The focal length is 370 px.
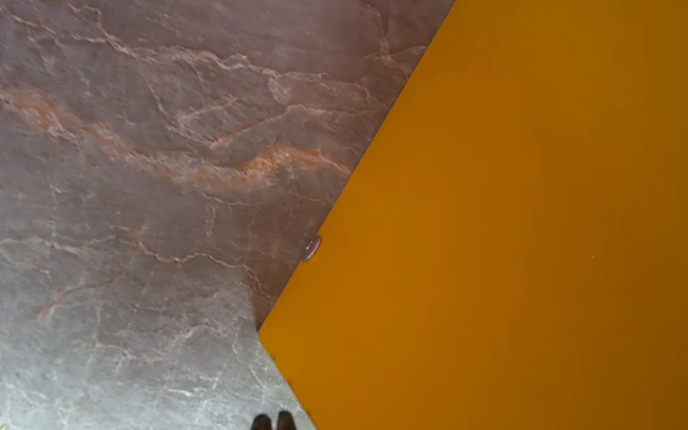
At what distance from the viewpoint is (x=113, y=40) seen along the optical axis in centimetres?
11.4

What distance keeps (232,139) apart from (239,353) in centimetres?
7.4

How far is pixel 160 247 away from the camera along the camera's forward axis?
0.388 feet

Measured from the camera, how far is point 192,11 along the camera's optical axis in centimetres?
12.5

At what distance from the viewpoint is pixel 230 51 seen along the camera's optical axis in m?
0.130

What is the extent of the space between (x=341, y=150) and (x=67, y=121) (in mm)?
98

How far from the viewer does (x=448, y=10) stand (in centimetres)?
17.0

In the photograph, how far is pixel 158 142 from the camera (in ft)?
0.390

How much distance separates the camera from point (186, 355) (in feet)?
0.397

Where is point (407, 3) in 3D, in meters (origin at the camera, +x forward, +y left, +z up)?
(0.162, -0.024, 0.081)

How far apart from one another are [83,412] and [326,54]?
0.487 ft

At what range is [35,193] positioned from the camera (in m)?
0.102

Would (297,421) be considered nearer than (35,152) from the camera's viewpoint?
No

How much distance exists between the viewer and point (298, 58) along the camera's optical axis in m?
0.141

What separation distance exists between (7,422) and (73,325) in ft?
0.110

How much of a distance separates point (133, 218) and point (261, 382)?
72 millimetres

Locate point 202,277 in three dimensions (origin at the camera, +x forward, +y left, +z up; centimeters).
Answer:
(12.4, 5.1, -2.1)

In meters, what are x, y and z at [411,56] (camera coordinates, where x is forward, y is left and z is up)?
(0.162, -0.026, 0.061)

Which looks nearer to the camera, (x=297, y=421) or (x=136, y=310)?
(x=136, y=310)

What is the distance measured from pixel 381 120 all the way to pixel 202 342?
106 mm

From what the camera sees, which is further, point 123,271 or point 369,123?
point 369,123
